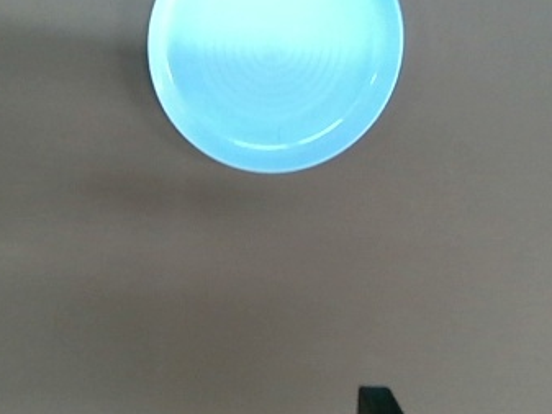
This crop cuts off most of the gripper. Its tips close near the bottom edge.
> Relative to where the hand is now, is the plate near <277, 22> left or right?
My answer: right.
> Given the gripper's current pointing direction, how far ahead of the fingertips is the plate near <277, 22>? A rough figure will do.
Estimated 320 millimetres.
> Check the wrist cam and decide if the hand goes up or down to aim at the plate near <277, 22>.
Camera frame says up.
